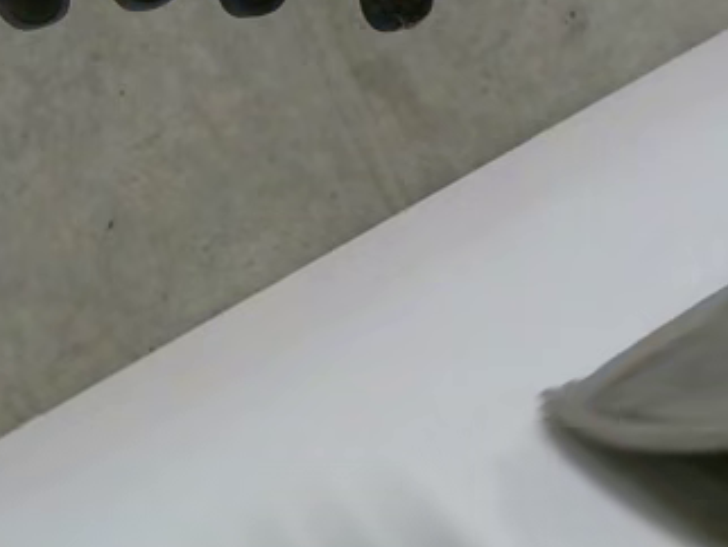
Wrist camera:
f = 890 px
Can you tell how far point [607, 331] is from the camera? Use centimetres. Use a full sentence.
The photo places point [607, 331] at a depth of 37.6 cm.
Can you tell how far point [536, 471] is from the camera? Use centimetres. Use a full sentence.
The photo places point [536, 471] at a depth of 30.6 cm.
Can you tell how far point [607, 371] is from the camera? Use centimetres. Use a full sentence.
The photo places point [607, 371] at a depth of 33.6 cm.
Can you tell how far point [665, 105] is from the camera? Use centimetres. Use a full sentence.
The photo places point [665, 105] at a depth of 65.7 cm.
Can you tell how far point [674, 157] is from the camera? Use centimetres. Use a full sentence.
The photo places point [674, 157] at a depth of 53.9 cm.
